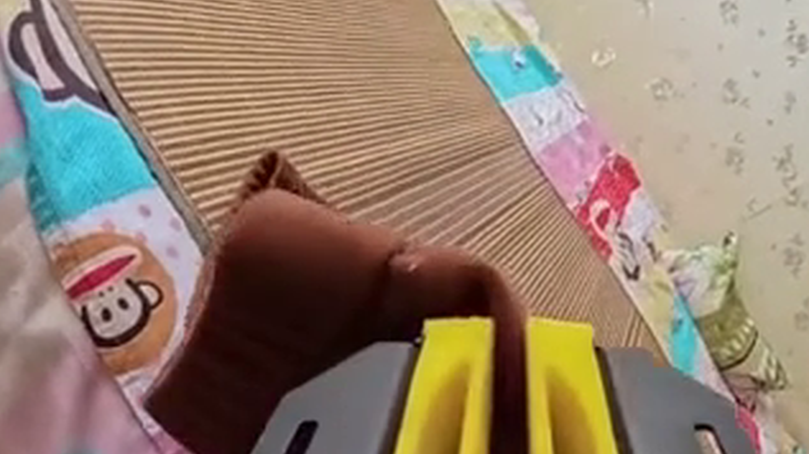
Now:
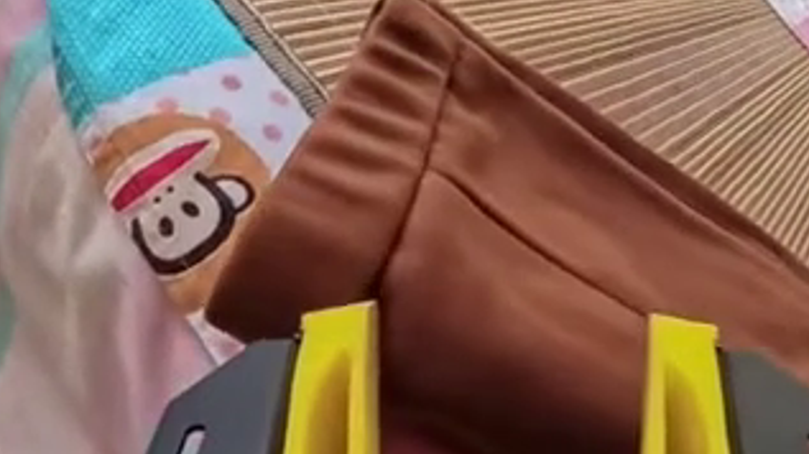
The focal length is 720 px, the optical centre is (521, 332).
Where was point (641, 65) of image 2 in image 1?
[409, 197]
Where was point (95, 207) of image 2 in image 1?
[49, 291]
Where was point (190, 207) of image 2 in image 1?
[122, 303]
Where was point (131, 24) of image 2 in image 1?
[81, 154]
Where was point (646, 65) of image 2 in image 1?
[413, 197]
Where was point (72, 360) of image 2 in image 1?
out of view
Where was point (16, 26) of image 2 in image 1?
out of view
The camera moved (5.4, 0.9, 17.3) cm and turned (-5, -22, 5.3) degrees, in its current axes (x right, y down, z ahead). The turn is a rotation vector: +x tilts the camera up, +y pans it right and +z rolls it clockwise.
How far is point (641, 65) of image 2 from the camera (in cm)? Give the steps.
Match in image 1: (409, 197)
Lens distortion: too large to triangulate
Estimated depth ≈ 57.0 cm
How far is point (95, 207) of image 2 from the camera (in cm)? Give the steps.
Match in image 1: (49, 291)
Lens distortion: too large to triangulate
Estimated depth ≈ 25.9 cm
